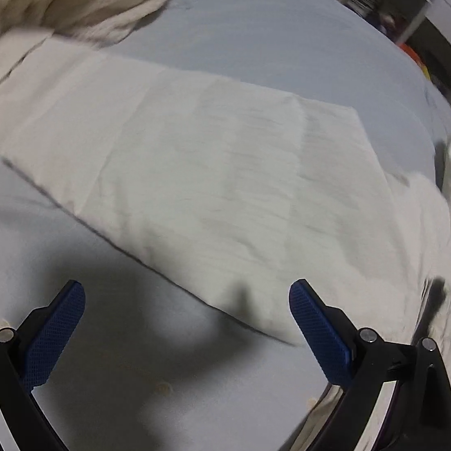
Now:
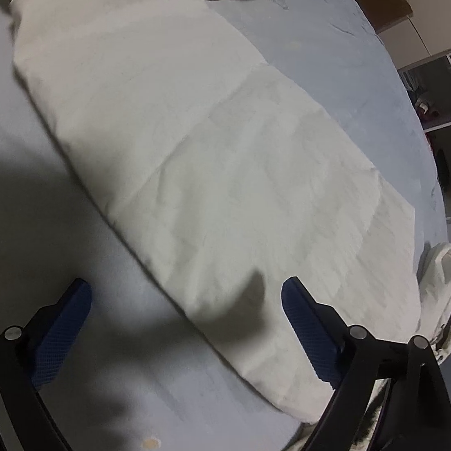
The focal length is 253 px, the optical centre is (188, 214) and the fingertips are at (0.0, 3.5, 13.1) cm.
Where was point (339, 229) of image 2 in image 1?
[265, 159]
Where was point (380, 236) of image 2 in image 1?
[320, 148]
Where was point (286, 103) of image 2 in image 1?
[182, 92]
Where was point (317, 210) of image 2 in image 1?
[232, 154]
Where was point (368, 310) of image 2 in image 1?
[338, 216]
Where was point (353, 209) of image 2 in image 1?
[273, 138]
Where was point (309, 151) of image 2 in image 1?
[213, 116]
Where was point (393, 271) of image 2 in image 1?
[351, 172]
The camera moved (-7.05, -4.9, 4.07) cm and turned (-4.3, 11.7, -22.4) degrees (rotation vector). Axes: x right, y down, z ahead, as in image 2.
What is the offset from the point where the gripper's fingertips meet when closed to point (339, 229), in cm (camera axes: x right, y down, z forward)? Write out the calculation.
In image 1: (265, 159)
Lens distortion: too large to triangulate
Depth: about 15.6 cm
Right of the camera: about 10.8 cm
Down from the camera: about 1.1 cm
Offset = (right, down, depth) - fingertips = (10.8, 1.1, 15.6) - (0.0, 3.5, 13.1) = (10.8, -2.4, 2.5) cm
Would closing now pinch that exact spot? no
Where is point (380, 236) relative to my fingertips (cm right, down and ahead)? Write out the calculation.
In image 1: (320, 148)
Lens distortion: too large to triangulate
Depth: about 16.1 cm
Right of the camera: about 15.7 cm
Down from the camera: about 1.9 cm
Offset = (right, down, depth) - fingertips = (15.7, 1.9, 16.1) - (0.0, 3.5, 13.1) = (15.7, -1.6, 3.0) cm
Would closing now pinch that exact spot? no
